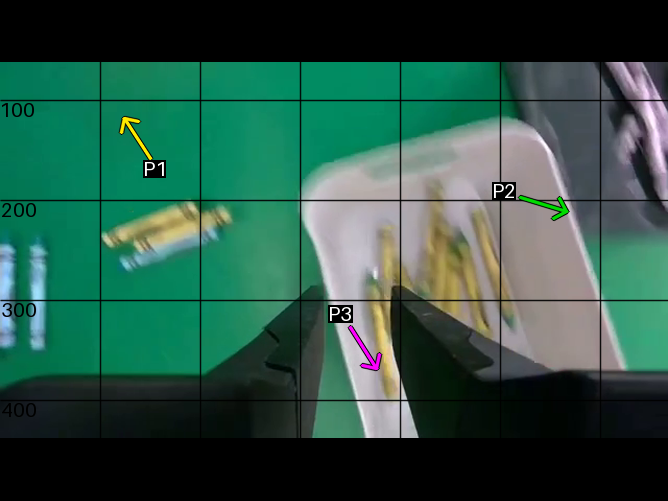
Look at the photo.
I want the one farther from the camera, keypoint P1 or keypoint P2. keypoint P1
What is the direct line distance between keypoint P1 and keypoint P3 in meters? 0.285
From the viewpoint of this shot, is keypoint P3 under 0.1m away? no
